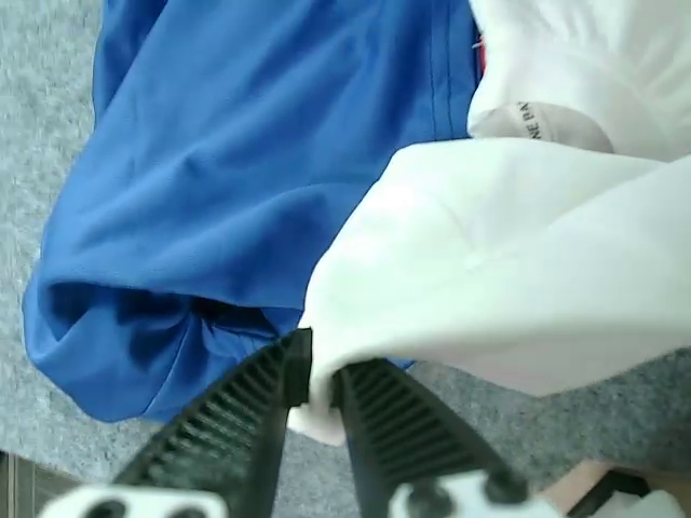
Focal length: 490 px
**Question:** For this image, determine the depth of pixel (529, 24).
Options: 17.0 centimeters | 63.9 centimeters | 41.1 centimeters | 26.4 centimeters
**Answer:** 17.0 centimeters

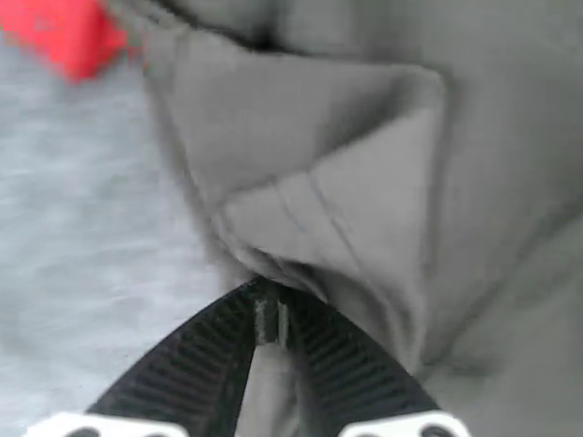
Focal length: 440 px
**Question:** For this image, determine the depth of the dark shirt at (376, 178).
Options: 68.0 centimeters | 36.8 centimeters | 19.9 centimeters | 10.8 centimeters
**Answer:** 10.8 centimeters

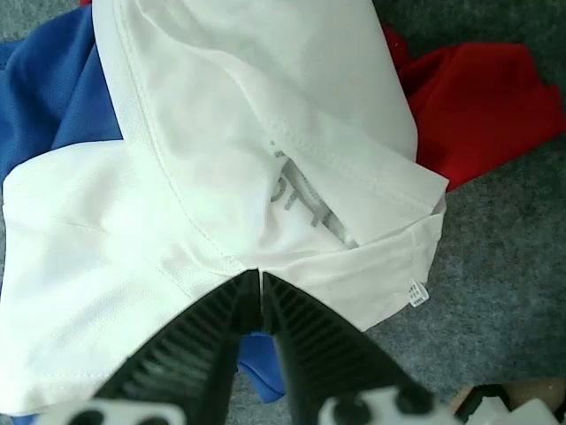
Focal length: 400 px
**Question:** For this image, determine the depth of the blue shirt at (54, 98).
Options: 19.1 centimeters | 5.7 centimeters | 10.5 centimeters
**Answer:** 19.1 centimeters

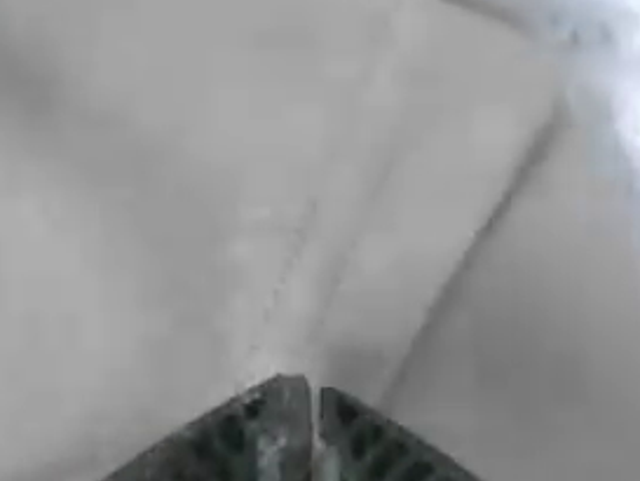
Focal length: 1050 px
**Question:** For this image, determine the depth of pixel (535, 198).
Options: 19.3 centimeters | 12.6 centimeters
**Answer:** 12.6 centimeters

